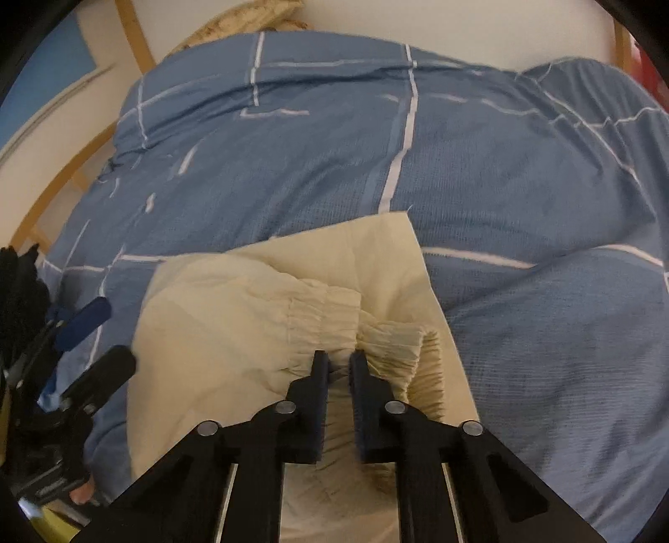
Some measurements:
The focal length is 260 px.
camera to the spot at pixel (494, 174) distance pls 180 mm
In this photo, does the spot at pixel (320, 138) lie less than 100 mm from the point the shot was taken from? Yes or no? no
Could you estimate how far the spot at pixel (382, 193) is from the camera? 187 mm
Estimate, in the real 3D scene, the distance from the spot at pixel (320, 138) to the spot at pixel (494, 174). 176 mm
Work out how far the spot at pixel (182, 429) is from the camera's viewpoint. 112 mm
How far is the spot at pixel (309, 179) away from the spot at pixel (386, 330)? 151 mm
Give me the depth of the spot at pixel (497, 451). 53 mm
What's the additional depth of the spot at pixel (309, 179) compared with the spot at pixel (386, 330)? 88 mm
